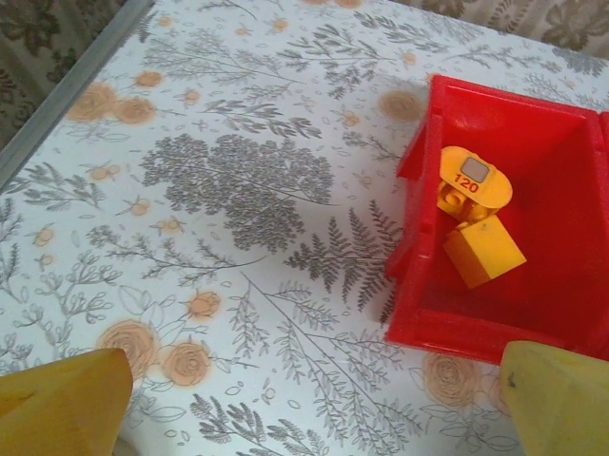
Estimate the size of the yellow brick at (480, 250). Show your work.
Actual size ~ 4.2 cm
Endpoints: (455, 264), (509, 236)
Size in the image = sqrt((509 - 455)**2 + (264 - 236)**2) = 61 px
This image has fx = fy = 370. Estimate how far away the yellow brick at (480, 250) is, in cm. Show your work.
Depth = focal length * actual size / size in the image = 370 * 4.2 / 61 = 25.5 cm
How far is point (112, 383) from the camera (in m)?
0.088
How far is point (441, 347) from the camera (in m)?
0.224
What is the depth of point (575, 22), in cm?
39.8
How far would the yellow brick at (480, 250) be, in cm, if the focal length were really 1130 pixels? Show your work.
Depth = focal length * actual size / size in the image = 1130 * 4.2 / 61 = 77.8 cm
